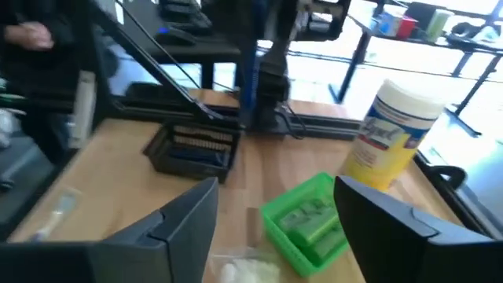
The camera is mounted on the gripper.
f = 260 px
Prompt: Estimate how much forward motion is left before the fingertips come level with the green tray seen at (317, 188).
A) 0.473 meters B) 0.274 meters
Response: B)

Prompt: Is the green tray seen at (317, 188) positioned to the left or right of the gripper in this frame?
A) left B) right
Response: B)

